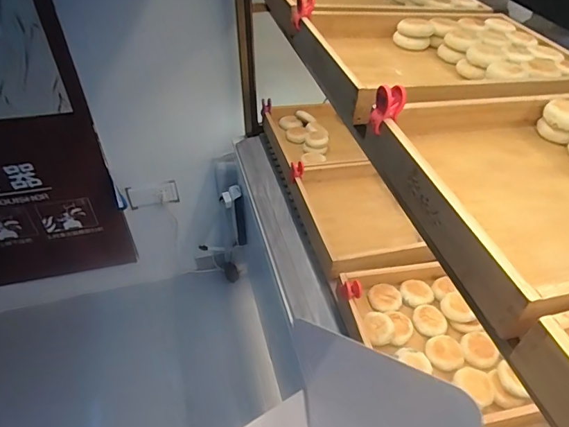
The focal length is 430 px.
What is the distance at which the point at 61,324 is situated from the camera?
158.6 centimetres

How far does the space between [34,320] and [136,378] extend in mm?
410

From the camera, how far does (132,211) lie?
1457 mm

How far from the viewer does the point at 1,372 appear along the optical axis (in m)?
1.50

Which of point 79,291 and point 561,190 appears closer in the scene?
point 561,190

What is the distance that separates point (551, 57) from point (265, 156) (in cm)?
69.2

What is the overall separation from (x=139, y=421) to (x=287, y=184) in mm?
1050

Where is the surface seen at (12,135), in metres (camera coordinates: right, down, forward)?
(-0.702, -0.202, 1.157)

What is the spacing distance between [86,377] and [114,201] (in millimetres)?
674

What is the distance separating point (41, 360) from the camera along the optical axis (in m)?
1.56

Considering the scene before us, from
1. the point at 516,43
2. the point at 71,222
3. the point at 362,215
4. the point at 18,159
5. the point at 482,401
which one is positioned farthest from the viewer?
the point at 71,222

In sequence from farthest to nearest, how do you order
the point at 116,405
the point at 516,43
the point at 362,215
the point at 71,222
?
the point at 116,405 → the point at 71,222 → the point at 362,215 → the point at 516,43

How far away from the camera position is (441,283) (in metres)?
0.82

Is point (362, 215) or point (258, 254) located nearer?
point (362, 215)

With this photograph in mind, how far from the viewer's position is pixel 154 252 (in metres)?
1.63

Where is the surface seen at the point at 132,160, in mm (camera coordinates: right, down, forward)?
(-483, -170, 1406)

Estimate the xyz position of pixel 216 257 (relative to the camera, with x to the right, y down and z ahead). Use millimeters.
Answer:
(-261, 170, 1689)

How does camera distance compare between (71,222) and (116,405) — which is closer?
(71,222)

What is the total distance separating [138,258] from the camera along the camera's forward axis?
64.07 inches

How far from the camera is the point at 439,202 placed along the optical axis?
41.4cm

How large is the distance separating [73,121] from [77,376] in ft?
3.04

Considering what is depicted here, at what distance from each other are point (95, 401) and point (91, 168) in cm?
84.5

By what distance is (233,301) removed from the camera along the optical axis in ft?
5.30
